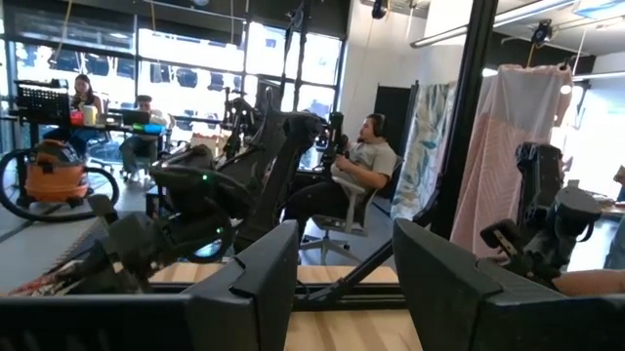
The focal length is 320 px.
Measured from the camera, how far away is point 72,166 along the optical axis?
2971 millimetres

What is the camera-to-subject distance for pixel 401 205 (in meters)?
3.697

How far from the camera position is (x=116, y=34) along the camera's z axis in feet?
11.925

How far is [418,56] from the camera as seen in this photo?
14.867 feet

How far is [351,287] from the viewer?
0.642 metres

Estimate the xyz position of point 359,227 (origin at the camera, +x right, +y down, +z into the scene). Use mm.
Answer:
(328, 361, 2323)

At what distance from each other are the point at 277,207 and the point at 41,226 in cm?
302.4

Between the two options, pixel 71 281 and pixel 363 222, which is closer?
pixel 71 281

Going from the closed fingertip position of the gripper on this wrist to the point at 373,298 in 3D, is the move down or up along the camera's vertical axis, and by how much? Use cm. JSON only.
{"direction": "down", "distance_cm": 23.6}

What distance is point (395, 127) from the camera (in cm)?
404.9

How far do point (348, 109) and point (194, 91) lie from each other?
2016 mm

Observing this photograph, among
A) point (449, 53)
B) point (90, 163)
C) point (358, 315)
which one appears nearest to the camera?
point (358, 315)

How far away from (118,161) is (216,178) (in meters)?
3.705

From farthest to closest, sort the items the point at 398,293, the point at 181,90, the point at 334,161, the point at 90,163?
the point at 181,90
the point at 90,163
the point at 334,161
the point at 398,293

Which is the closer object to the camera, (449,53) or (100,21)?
(100,21)

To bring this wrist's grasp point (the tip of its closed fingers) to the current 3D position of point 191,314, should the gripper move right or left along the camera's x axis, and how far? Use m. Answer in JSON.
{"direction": "left", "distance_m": 0.024}

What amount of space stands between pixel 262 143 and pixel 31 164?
131.09 inches

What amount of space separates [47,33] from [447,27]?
4855 millimetres

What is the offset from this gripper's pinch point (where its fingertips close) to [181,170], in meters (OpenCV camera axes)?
(-0.173, -0.029, 0.274)

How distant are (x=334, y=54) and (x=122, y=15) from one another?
8.523 feet

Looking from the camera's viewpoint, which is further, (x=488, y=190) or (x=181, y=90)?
(x=181, y=90)

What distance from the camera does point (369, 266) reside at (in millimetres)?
634

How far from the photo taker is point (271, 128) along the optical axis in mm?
584

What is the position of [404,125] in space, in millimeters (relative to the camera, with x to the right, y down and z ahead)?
(1116, -663, 3936)

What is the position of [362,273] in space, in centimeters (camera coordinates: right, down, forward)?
(9.6, 19.2, 63.6)

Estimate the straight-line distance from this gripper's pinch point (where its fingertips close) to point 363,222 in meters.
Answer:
2.243

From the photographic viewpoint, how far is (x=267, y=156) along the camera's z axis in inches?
21.74
